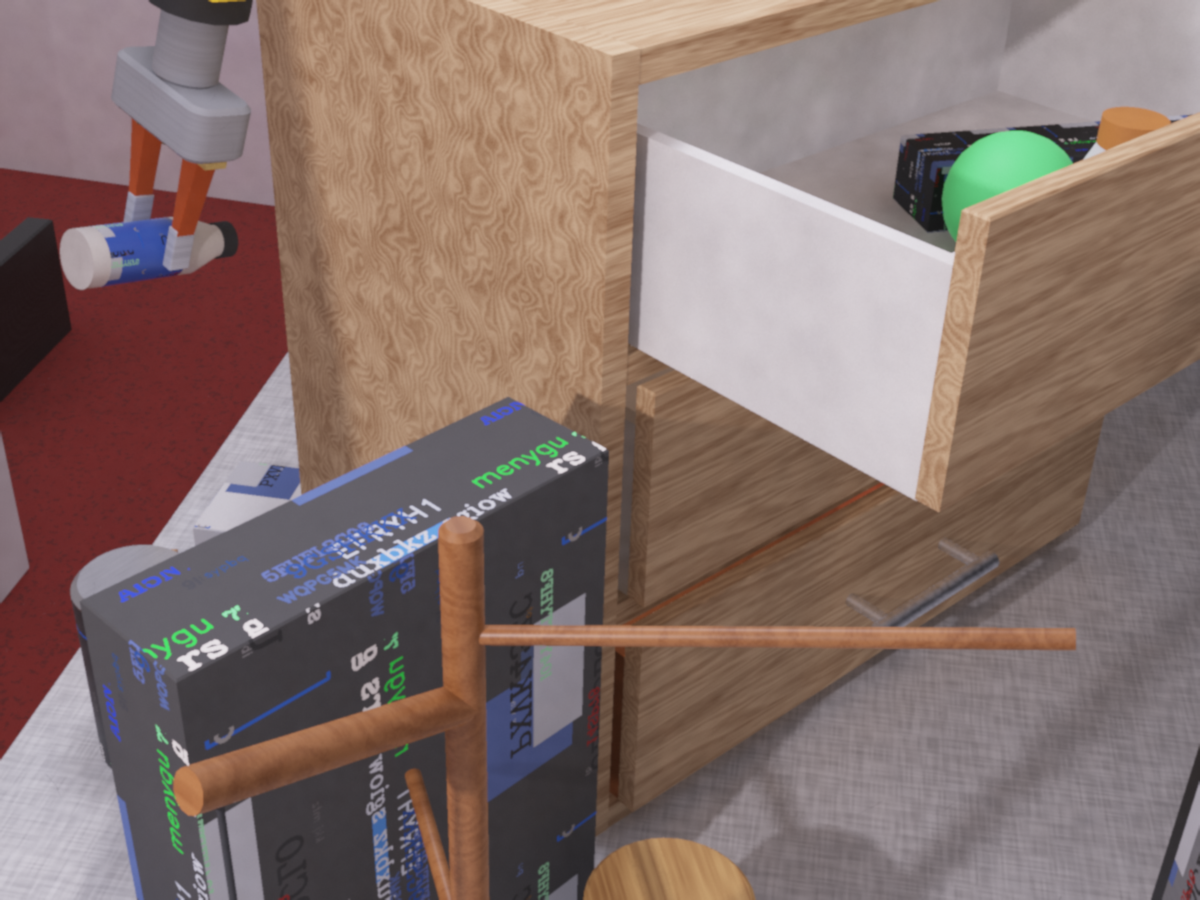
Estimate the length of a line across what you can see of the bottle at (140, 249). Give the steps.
True size ~ 14.4 cm
Opposite edges: (61, 261), (237, 236)
Size in pixels = sqrt((237 - 61)**2 + (261 - 236)**2) = 178 px
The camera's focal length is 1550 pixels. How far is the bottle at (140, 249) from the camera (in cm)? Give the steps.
Depth = focal length * true size / size in pixels = 1550 * 14.4 / 178 = 125.4 cm
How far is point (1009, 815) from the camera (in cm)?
87.1
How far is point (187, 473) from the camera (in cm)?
273.1
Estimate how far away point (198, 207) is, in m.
1.196
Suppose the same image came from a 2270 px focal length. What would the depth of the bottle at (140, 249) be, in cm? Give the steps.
Depth = focal length * true size / size in pixels = 2270 * 14.4 / 178 = 183.6 cm
